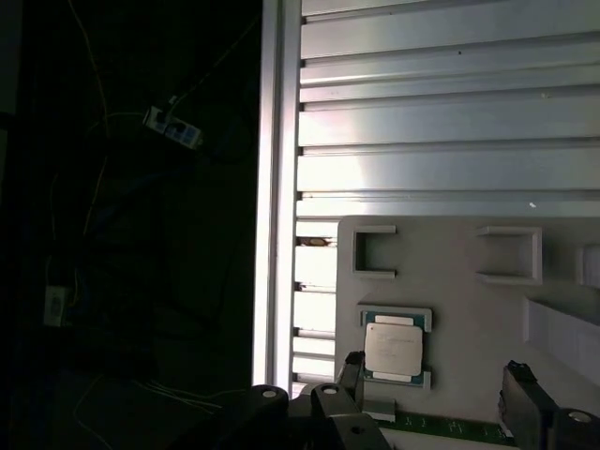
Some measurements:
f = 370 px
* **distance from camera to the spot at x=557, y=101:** 278 mm.
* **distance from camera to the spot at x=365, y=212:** 313 mm.
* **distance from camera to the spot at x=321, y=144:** 325 mm.
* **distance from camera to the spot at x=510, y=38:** 288 mm.
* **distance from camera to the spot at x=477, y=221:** 286 mm.
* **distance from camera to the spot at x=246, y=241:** 1185 mm.
